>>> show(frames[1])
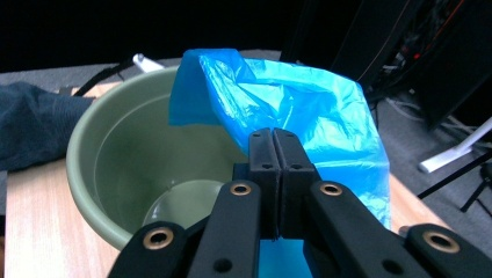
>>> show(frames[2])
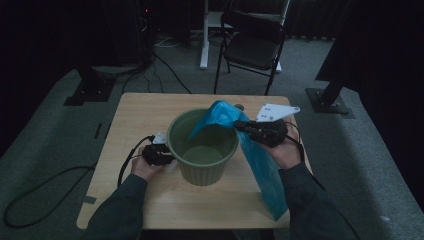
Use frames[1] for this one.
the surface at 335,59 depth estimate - 1.55 m
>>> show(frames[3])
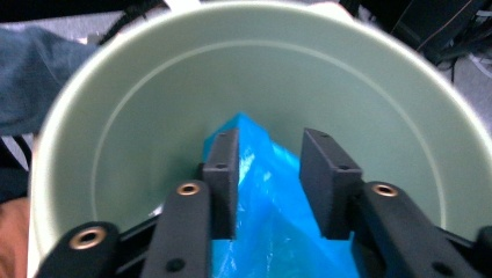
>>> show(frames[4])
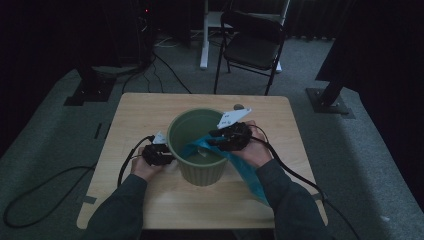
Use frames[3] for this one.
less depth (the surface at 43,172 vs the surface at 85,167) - The surface at 43,172
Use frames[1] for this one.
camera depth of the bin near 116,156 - 0.24 m
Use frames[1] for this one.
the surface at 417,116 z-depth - 1.83 m
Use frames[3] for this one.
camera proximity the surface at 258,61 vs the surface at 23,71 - The surface at 258,61
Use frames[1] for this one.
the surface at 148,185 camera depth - 0.32 m
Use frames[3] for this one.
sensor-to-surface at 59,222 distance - 0.10 m
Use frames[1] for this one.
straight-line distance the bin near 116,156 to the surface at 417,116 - 2.11 m
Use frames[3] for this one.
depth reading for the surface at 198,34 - 0.16 m
